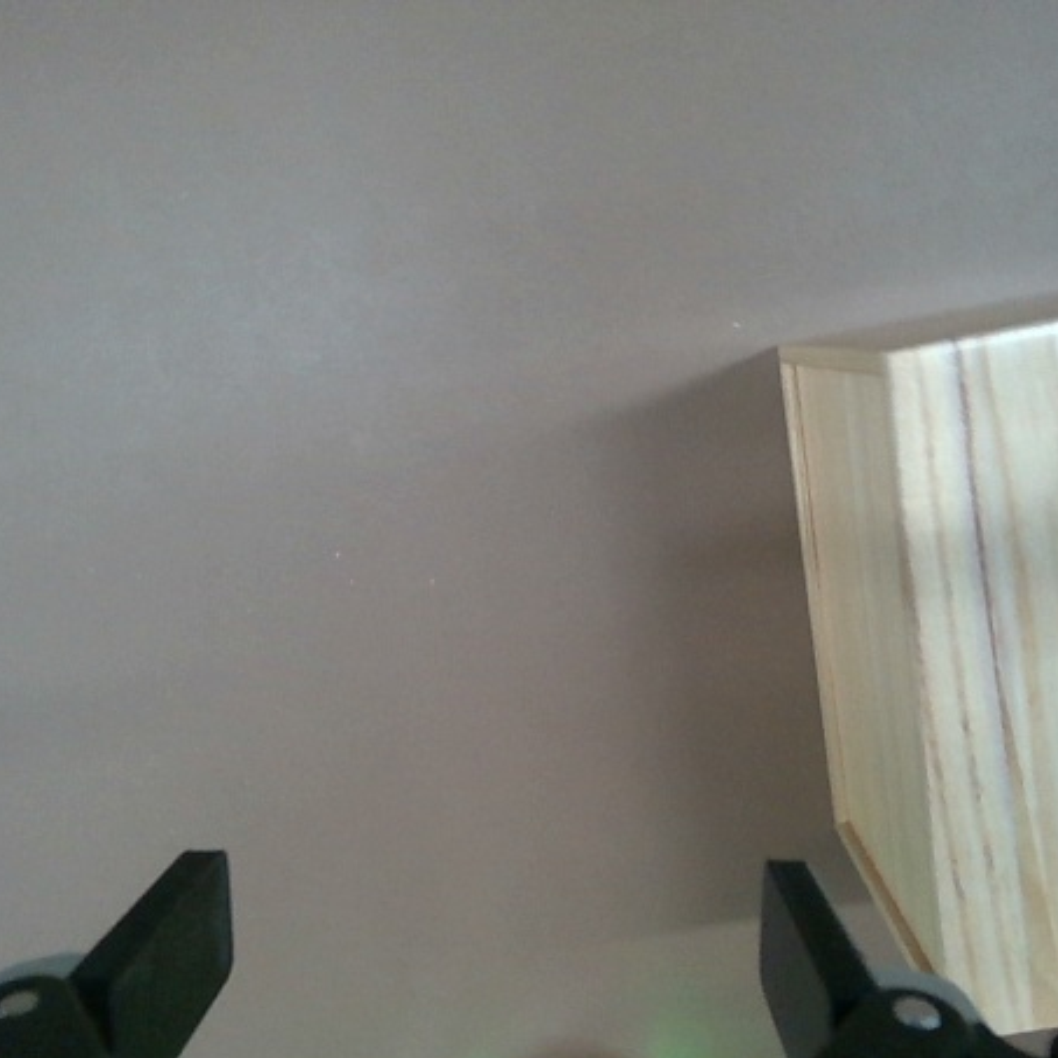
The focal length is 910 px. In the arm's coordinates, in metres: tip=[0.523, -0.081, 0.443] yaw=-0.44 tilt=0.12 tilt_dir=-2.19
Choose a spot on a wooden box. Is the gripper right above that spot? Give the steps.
Wooden box: at (1047, 507)
Where the gripper would land: (552, 523)
Gap right in the image ≈ 0.217 m
Gap up in the image ≈ 0.038 m
Image right, in the arm's axes = (cos(yaw), sin(yaw)) = (cos(-0.44), sin(-0.44)) = (0.905, -0.426)
Image up, in the arm's axes = (-sin(yaw), cos(yaw)) = (0.426, 0.905)
Move = gap right × image right + gap up × image up = 0.217 × (0.905, -0.426) + 0.038 × (0.426, 0.905) = (0.213, -0.058) m
Goal = tip + move = (0.523, -0.081) + (0.213, -0.058) = (0.736, -0.139) m
Distance to move = √(0.213² + (-0.058)²) = 0.221 m
Lined up (within 0.02 m)? 0.221 ≥ 0.02, so no
